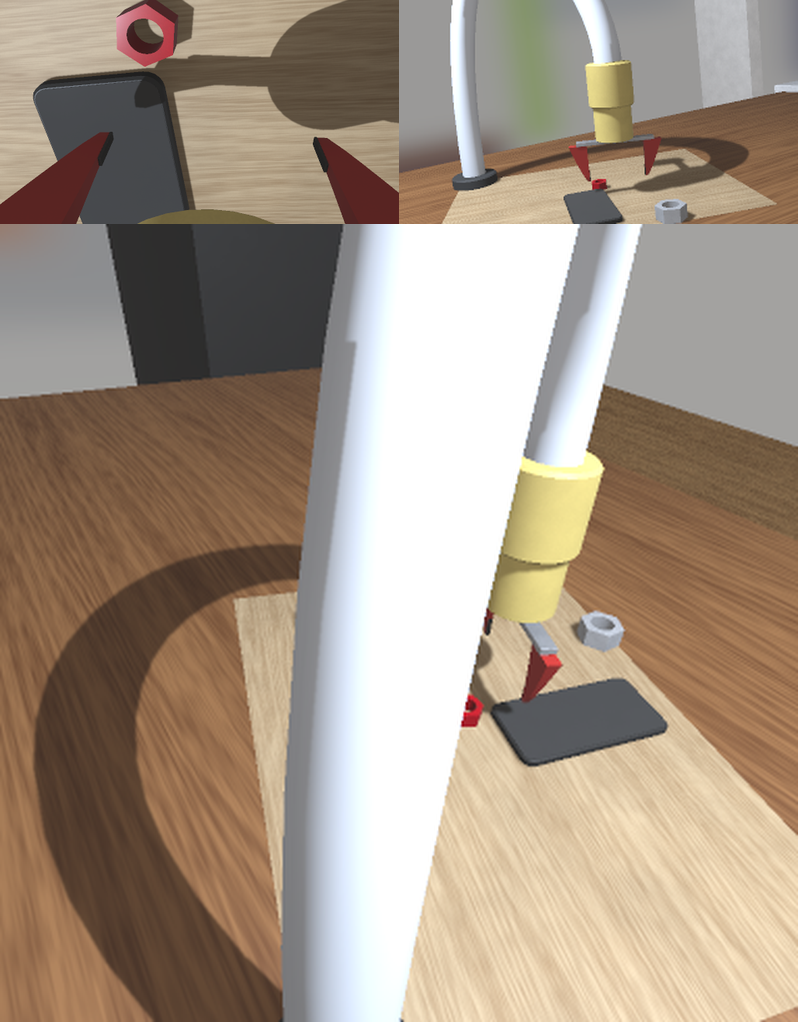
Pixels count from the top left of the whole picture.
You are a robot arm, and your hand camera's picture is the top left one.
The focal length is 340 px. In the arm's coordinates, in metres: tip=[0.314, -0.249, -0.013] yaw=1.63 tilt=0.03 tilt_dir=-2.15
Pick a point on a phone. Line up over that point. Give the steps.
Phone: at (133, 154)
Where the gripper would land: (214, 106)
Error right in the image: about -0.044 m
Error up in the image: about -0.027 m
Image right, in the arm's axes = (cos(yaw), sin(yaw)) = (cos(1.63), sin(1.63)) = (-0.059, 0.998)
Image up, in the arm's axes = (-sin(yaw), cos(yaw)) = (-0.998, -0.059)
Move = error right * image right + error up * image up = -0.044 * (-0.059, 0.998) + (-0.027) * (-0.998, -0.059) = (0.030, -0.042) m
New position = tip + move = (0.314, -0.249) + (0.030, -0.042) = (0.344, -0.291) m
Length of the move = sqrt(0.030^2 + (-0.042)^2) = 0.052 m
Already lined up (within 0.02 m)? 0.052 >= 0.02, so no
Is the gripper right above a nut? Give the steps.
Nut: at (139, 46)
Where the gripper would land: (214, 106)
Error right in the image: about -0.036 m
Error up in the image: about 0.036 m
Image right, in the arm's axes = (cos(yaw), sin(yaw)) = (cos(1.63), sin(1.63)) = (-0.059, 0.998)
Image up, in the arm's axes = (-sin(yaw), cos(yaw)) = (-0.998, -0.059)
Move = error right * image right + error up * image up = -0.036 * (-0.059, 0.998) + 0.036 * (-0.998, -0.059) = (-0.034, -0.038) m
New position = tip + move = (0.314, -0.249) + (-0.034, -0.038) = (0.280, -0.287) m
Length of the move = sqrt((-0.034)^2 + (-0.038)^2) = 0.051 m
Lined up (within 0.02 m)? 0.051 >= 0.02, so no
